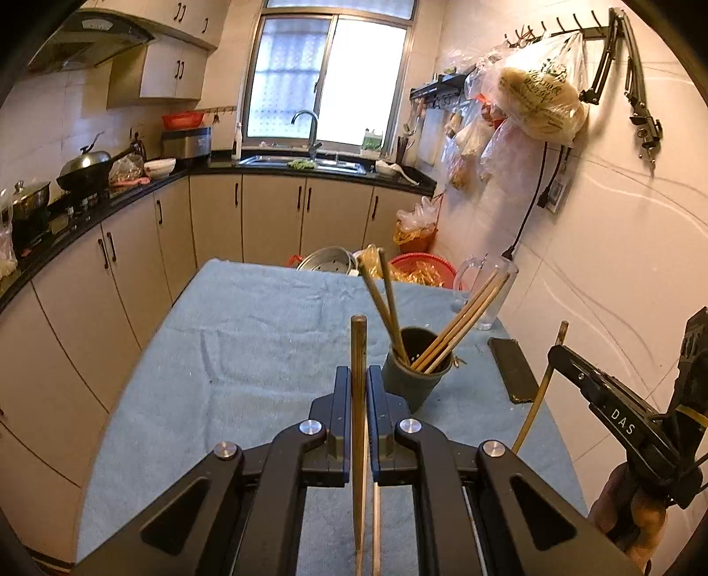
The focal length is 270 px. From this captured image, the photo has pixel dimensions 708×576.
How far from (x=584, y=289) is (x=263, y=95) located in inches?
87.95

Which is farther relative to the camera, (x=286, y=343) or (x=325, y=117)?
(x=325, y=117)

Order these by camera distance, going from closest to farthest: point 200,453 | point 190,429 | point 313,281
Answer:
point 200,453, point 190,429, point 313,281

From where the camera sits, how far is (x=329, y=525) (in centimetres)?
21.7

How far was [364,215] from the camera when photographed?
146.8 cm

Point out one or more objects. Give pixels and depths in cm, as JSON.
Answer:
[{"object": "wooden chopstick", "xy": [359, 355], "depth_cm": 12.2}, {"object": "dark round utensil holder", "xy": [416, 377], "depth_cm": 30.0}, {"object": "blue-cloth table", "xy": [248, 355], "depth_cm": 38.8}, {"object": "metal bowl", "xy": [330, 262], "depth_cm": 98.2}]

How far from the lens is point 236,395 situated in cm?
32.8

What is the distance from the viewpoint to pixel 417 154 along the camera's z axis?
1590mm

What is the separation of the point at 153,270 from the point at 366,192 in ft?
3.952

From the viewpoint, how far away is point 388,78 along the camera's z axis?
1.469m

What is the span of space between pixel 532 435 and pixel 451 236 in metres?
0.978

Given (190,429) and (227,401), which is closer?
(190,429)

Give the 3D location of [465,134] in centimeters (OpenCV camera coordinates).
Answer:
(41.1, -62.4, 79.8)

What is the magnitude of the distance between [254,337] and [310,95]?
1.972 metres

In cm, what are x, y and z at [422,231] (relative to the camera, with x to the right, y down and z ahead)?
(34.1, -36.3, 128.2)

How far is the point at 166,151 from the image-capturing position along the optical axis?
110.7 centimetres

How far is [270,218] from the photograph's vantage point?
145.7 centimetres

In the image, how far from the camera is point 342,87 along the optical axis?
1515 mm
